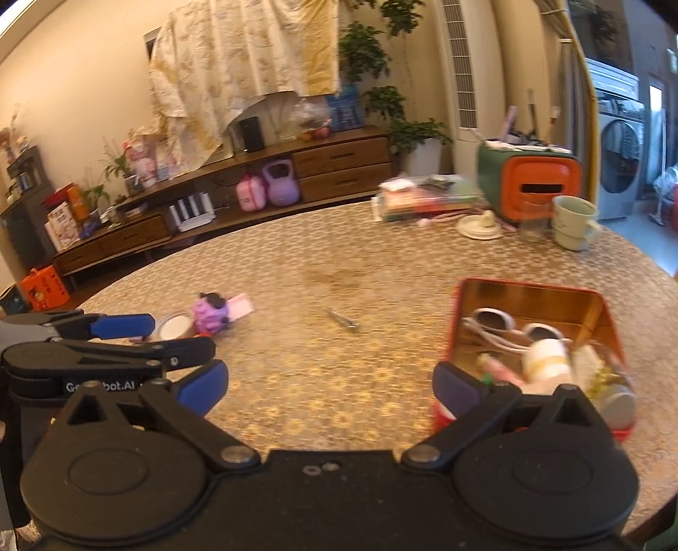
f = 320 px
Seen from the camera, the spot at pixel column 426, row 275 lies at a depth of 457 mm.
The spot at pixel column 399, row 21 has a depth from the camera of 1201 mm.
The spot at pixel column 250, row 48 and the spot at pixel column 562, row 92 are 1615 mm apart.
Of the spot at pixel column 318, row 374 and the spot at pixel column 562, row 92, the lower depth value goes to the spot at pixel column 318, row 374.
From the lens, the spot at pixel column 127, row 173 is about 1615 mm away.
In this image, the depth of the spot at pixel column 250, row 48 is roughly 1320 mm.
